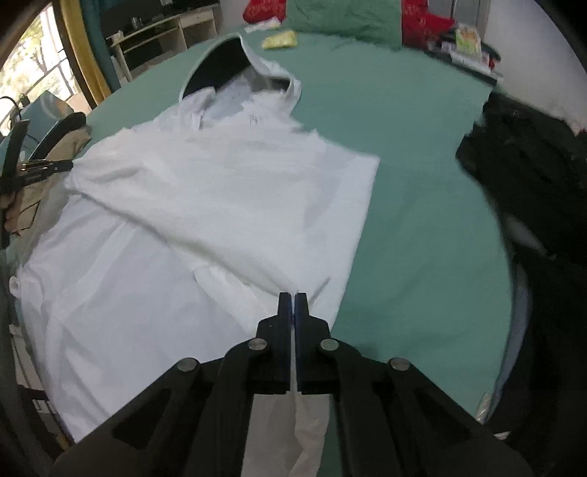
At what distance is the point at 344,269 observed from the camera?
164 mm

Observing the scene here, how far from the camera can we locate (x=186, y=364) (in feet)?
0.213

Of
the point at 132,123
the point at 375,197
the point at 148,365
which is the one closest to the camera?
the point at 148,365

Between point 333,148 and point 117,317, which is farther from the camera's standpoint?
point 333,148

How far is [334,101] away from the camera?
29.1 cm

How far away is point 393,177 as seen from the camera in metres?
0.212

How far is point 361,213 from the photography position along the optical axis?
18.5 cm

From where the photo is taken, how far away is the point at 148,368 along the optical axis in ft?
0.427

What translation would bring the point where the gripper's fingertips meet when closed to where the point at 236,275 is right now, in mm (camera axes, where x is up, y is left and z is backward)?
(13, 42, -34)

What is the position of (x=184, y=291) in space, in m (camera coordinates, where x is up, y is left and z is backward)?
(-0.038, 0.085, -0.162)

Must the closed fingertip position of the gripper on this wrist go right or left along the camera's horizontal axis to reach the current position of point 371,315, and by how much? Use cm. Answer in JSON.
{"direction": "right", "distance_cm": 5.6}

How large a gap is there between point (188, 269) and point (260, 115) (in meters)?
0.207

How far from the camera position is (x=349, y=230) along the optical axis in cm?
17.8

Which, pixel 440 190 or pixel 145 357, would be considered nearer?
pixel 145 357

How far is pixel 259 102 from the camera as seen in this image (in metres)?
0.273

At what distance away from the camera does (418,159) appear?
226 millimetres

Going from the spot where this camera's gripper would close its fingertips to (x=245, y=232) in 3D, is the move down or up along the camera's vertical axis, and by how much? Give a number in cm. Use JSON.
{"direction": "up", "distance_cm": 4.5}

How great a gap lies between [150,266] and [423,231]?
0.248 m

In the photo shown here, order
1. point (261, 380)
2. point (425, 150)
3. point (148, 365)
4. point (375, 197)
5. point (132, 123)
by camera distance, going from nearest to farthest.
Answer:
1. point (261, 380)
2. point (148, 365)
3. point (375, 197)
4. point (425, 150)
5. point (132, 123)

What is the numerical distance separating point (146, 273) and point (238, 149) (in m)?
0.154

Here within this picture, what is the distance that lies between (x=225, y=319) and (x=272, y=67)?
39.4 cm

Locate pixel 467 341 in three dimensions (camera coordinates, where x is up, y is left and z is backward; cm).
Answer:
(-8.0, -14.4, -13.0)

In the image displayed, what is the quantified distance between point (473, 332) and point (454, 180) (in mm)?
173

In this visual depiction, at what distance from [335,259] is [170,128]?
11.28 inches

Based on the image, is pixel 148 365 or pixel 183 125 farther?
pixel 183 125

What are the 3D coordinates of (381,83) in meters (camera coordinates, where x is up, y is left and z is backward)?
(0.315, -0.175, -0.336)

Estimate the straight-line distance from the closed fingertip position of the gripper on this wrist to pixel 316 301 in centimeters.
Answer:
2.7
